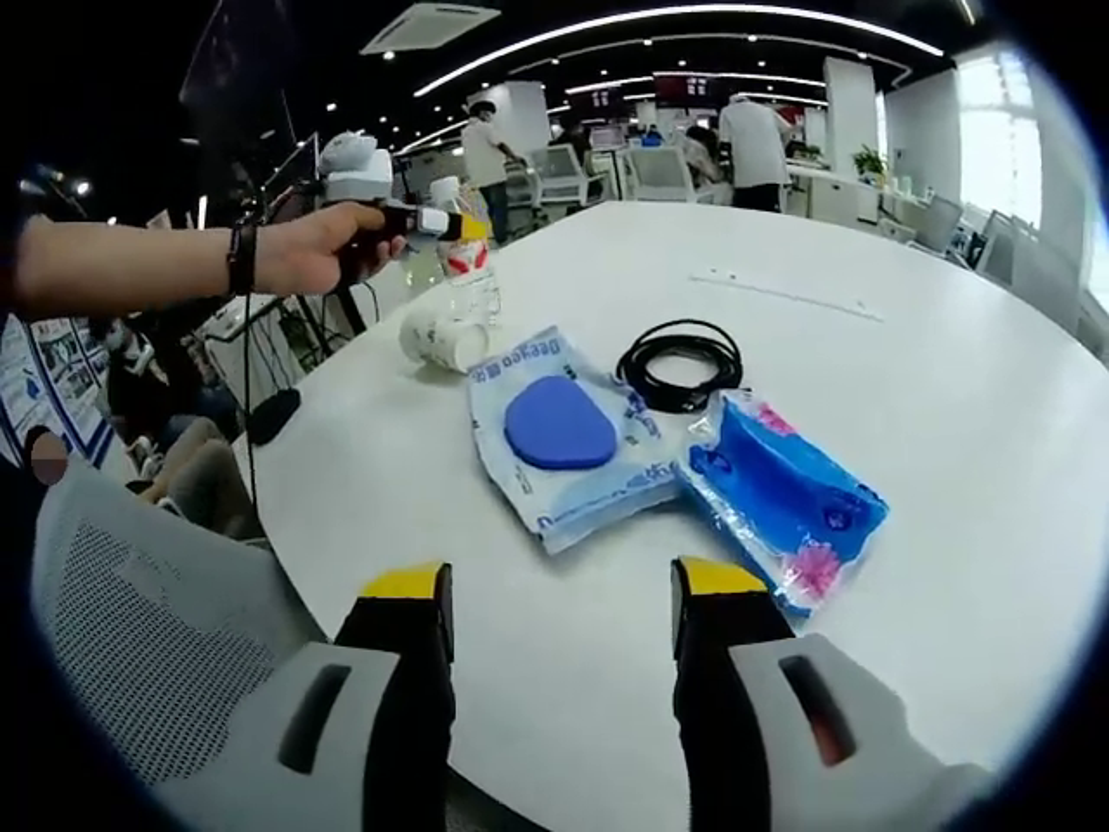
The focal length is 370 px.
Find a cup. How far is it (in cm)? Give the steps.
Position in the image: (447, 342)
Edge pixels: (437, 362), (450, 315)
Size in pixels = √((450 - 437)² + (362 - 315)²) = 49 px
Real size ≈ 5.0 cm
Distance from the camera = focal length · real size / size in pixels = 370 · 5.0 / 49 = 37.8 cm
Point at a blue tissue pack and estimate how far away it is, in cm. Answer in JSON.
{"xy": [799, 519], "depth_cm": 16.9}
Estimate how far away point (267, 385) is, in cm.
134.5
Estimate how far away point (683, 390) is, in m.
0.28
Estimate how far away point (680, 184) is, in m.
1.97
